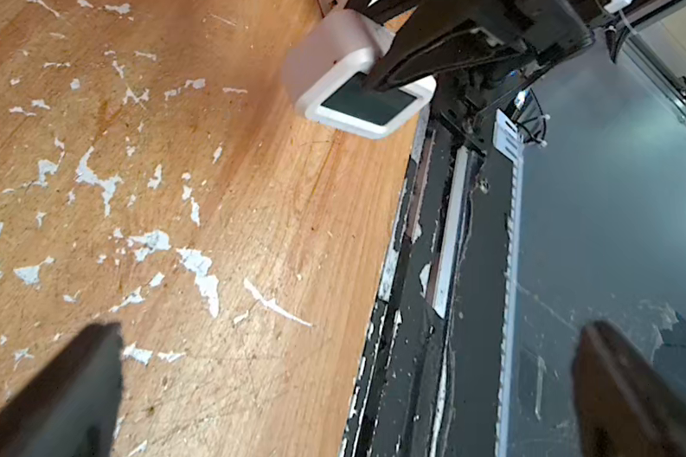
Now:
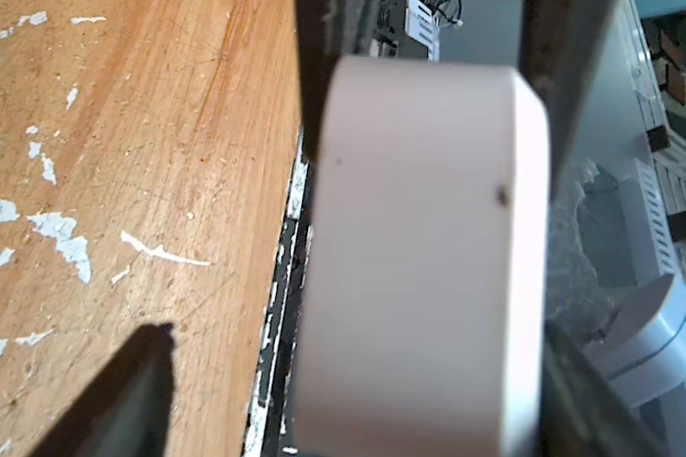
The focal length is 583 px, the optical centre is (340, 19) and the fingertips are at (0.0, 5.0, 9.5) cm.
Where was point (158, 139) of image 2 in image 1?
[279, 203]
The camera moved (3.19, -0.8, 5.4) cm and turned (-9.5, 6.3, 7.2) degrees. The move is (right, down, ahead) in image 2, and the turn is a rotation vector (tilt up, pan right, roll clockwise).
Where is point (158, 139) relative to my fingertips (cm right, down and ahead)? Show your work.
Match in image 1: (279, 203)
Lens distortion: small
Without the rotation = (279, 203) rotated by (9.5, -6.3, -7.2) degrees = (234, 113)
Shift in x = 234 - 158 = 76 px
Pixels from centre = 234 - 340 = -106 px
Depth = (focal length * move right - pixels from centre * move ahead) / shift = (583 * 3.19 - (-106) * 5.4) / 76 = (1859.77 - (-572.4)) / 76 = 2432.17 / 76 = 32.0 cm
Right of the camera ~ -10.0 cm
Down from the camera ~ 6.2 cm
From the fingertips = (right, down, depth) - fingertips = (-10.0, 6.2, 32.0) - (0.0, 5.0, 9.5) = (-10.0, 1.2, 22.5) cm
Between the fingers? no
